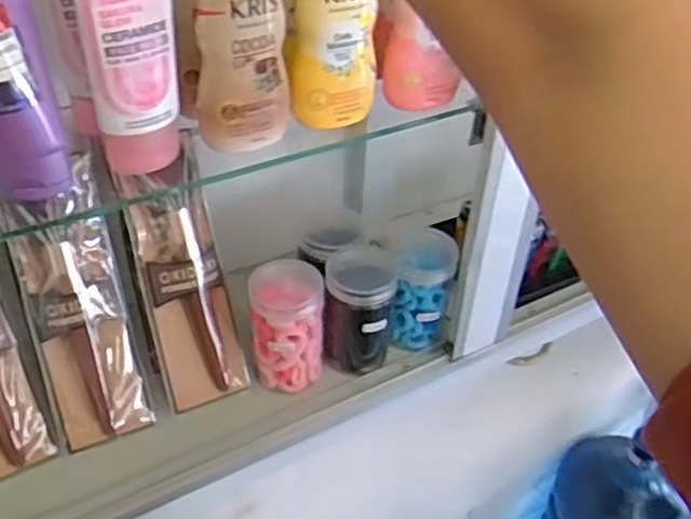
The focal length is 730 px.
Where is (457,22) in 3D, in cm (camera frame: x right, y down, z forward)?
(3.6, -7.6, 23.4)

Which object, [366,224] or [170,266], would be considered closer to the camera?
[170,266]

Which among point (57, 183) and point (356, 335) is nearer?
point (57, 183)

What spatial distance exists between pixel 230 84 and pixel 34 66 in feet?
0.328

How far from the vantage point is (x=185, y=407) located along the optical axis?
54.4 cm

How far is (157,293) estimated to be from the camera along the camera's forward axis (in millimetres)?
519

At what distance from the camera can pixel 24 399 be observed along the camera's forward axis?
49.0 cm

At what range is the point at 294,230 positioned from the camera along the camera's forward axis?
2.108 ft

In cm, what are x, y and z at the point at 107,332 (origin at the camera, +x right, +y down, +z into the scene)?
(-16.6, 5.1, 50.7)

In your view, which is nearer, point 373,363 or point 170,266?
point 170,266

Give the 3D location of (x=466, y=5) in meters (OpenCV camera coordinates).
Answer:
(0.038, -0.080, 0.229)

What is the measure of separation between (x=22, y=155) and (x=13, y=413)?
0.203 metres

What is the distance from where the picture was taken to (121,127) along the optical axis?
0.381 meters

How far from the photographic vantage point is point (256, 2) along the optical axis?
0.375 m

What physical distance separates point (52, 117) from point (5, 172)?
3.7cm

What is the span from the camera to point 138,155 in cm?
40.8

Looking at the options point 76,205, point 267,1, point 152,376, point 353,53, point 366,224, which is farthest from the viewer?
point 366,224

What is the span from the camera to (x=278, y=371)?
0.550 metres

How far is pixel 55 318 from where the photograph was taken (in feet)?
1.615

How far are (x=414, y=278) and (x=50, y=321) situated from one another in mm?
264

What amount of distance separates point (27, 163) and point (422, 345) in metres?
0.343

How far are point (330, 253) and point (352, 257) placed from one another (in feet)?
0.056

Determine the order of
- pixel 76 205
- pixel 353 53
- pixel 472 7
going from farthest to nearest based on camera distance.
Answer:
pixel 76 205 → pixel 353 53 → pixel 472 7
